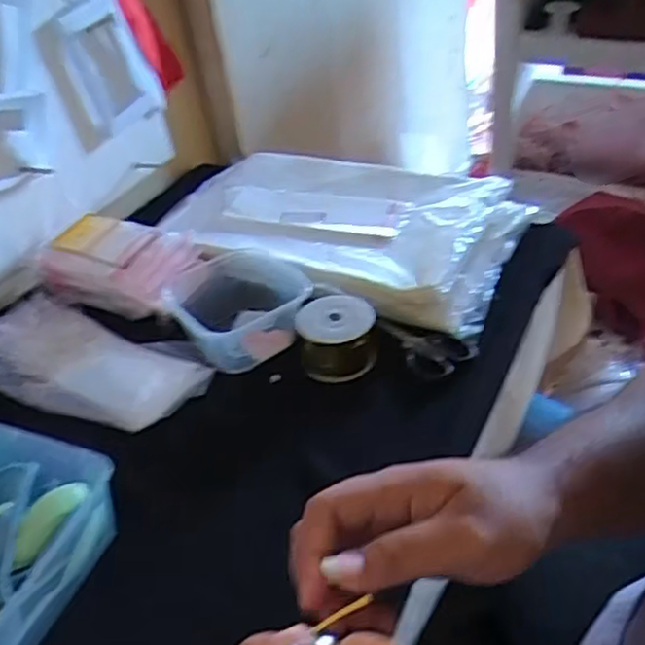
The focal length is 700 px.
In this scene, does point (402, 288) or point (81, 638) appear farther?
point (402, 288)

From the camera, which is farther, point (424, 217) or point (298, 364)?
point (424, 217)

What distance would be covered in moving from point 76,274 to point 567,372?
2.839 feet

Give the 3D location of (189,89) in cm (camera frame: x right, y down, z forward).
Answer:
(-26.0, -45.5, 136.4)

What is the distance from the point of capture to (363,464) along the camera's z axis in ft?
2.01

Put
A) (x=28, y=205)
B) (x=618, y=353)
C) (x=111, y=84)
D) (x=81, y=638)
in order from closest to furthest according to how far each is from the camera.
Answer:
(x=81, y=638) → (x=28, y=205) → (x=111, y=84) → (x=618, y=353)

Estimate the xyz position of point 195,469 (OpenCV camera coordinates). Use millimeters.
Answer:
(-107, 124, 592)

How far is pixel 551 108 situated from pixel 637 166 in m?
0.24

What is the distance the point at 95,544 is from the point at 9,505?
7.8cm

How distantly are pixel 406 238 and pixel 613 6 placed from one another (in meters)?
0.86

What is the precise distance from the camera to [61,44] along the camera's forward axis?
2.403 feet

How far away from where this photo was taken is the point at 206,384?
648 mm

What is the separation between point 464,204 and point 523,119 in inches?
36.99

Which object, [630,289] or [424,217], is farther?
[630,289]

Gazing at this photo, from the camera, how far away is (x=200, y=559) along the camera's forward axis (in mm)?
556

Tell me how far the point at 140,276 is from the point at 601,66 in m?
1.20

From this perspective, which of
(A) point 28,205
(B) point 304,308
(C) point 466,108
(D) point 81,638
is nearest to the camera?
(D) point 81,638

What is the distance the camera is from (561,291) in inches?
30.19

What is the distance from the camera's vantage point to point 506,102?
62.21 inches

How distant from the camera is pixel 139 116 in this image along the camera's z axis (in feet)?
2.92

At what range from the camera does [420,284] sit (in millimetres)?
676

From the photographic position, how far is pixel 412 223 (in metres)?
0.78

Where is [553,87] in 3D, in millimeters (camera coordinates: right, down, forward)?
(518, -529, 1572)
